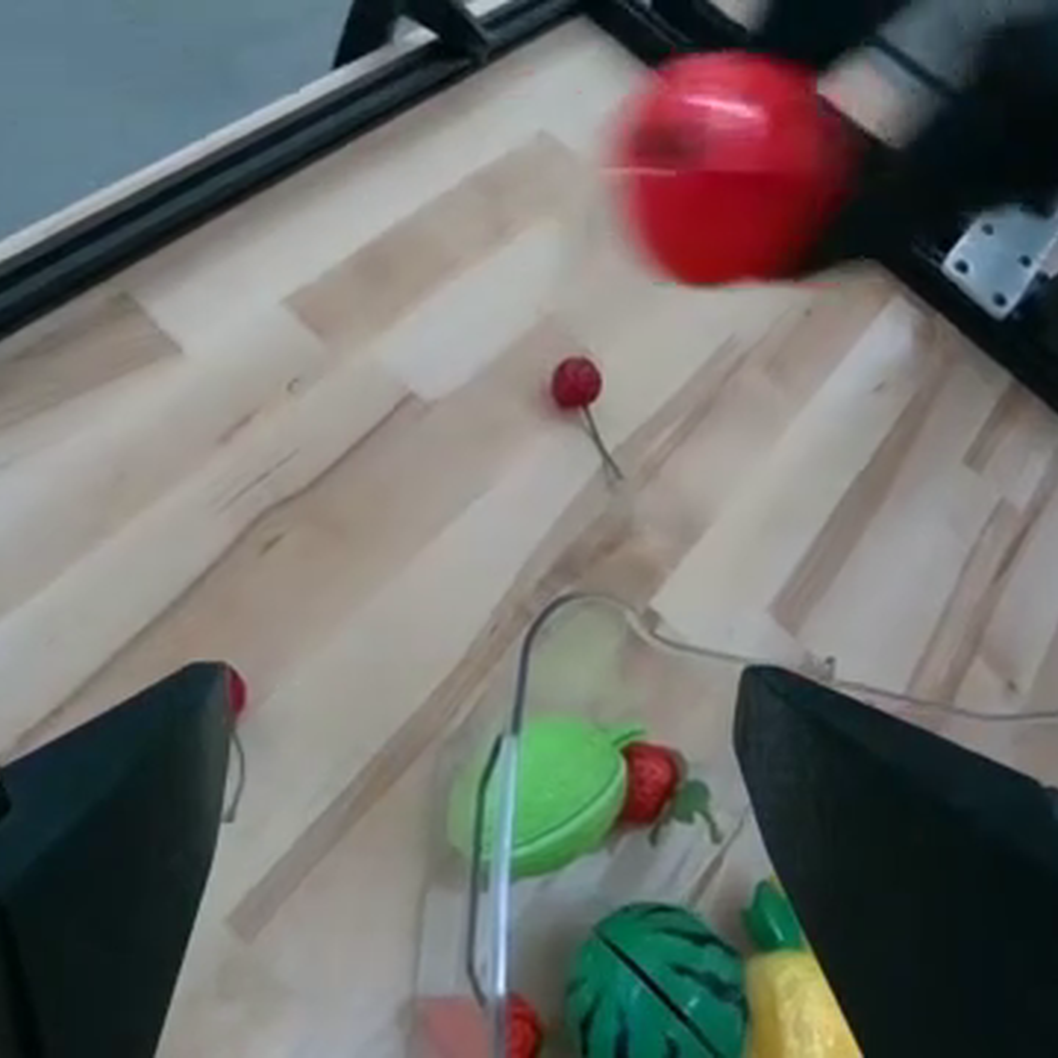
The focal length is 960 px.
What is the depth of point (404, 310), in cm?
46.5
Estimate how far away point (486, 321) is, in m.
0.477
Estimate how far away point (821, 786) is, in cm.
8.8
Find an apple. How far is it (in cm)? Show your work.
Position in the image: (730, 168)
Endpoints: (612, 167), (853, 167)
Size in pixels = 853 - 612 = 241 px
Real size ≈ 5.8 cm
Depth = focal length · real size / size in pixels = 960 · 5.8 / 241 = 23.1 cm
